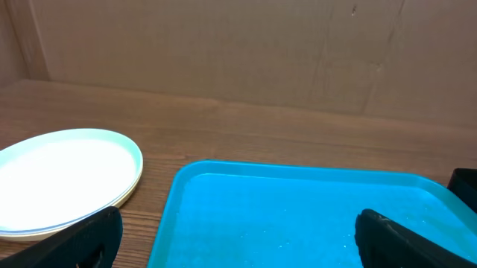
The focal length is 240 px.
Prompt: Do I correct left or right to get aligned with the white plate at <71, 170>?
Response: left

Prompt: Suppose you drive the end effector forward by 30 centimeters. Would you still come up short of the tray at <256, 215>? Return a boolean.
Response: false

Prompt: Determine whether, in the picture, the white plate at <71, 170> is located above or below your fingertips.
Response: above

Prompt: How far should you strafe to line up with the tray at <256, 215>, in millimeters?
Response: right 20 millimeters

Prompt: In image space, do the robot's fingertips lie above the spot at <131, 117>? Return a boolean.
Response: false

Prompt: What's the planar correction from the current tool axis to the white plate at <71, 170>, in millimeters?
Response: left 238 millimeters and down 122 millimeters

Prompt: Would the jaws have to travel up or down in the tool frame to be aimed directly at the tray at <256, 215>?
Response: down

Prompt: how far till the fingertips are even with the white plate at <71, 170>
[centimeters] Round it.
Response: 21 centimeters

